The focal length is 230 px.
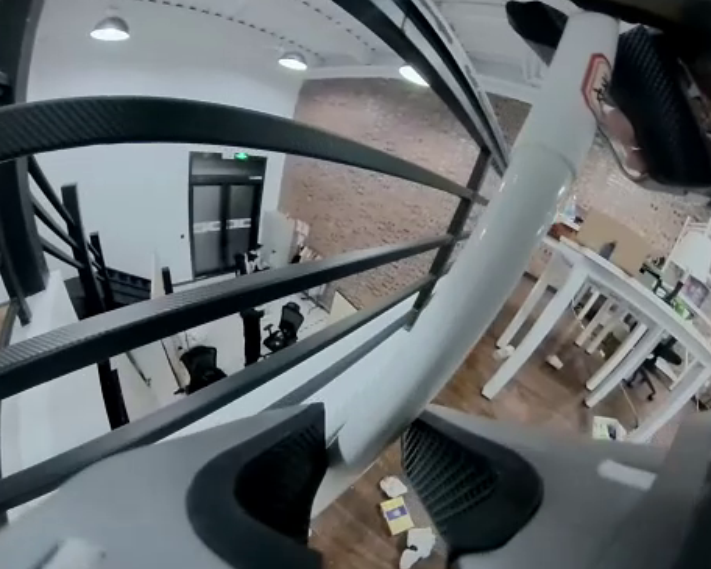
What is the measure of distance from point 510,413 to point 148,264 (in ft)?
21.272

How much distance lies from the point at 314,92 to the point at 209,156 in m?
2.848

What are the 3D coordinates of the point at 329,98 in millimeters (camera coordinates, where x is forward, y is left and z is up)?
(4523, 581, 4183)

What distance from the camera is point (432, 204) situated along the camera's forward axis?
3821 millimetres

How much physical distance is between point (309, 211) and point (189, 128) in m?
5.875

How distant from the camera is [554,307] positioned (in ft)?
2.348

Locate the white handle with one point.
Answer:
(515,197)

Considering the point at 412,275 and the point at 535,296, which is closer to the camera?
the point at 535,296

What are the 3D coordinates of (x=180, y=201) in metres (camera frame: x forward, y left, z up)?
(4.320, 3.816, 1.827)

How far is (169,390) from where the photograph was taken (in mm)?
3023

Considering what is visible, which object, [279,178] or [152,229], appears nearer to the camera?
[152,229]

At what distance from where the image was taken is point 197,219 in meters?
4.909

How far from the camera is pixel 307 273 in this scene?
32.6cm

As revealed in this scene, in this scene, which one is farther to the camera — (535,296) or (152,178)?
(152,178)

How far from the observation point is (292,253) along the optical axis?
6.098m

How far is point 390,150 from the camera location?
4.020 meters

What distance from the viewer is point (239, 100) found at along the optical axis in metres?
3.984

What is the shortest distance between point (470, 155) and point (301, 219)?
4.162 metres
